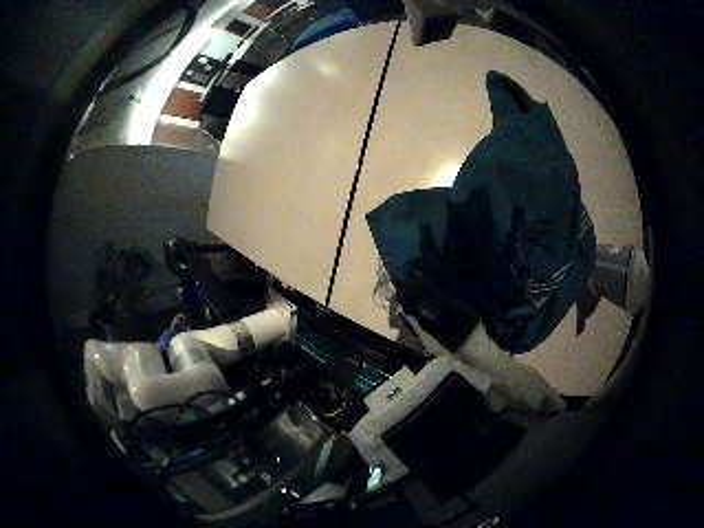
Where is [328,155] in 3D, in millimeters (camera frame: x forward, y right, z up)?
(294, -42, 207)

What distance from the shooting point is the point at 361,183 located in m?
0.270

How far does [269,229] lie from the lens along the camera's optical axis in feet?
1.315

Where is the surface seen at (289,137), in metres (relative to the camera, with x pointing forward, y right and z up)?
(0.351, -0.157, 0.315)

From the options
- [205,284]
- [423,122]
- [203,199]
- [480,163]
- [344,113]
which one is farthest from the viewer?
[203,199]

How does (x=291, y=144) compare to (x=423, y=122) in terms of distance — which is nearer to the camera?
(x=423, y=122)

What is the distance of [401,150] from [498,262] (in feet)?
0.708

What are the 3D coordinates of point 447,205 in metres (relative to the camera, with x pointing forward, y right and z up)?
(0.193, 0.128, 0.071)

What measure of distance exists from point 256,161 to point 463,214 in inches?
22.16

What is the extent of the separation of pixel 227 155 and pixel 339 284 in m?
0.802

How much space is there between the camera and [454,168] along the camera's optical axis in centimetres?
19.6

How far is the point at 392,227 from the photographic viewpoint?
23.7 cm

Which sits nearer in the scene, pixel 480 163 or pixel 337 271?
pixel 480 163

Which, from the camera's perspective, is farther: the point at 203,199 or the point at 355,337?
the point at 203,199

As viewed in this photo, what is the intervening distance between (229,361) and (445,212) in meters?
0.505

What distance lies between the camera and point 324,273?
31.8 cm

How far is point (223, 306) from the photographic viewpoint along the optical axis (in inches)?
18.74

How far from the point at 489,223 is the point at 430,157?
0.132 metres

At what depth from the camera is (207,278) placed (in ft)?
1.933

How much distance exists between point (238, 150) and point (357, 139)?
563 mm

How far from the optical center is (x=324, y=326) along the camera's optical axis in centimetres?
40.2

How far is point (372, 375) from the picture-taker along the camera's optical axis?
1.128 feet

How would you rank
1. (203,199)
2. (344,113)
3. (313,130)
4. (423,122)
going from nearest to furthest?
(423,122), (344,113), (313,130), (203,199)
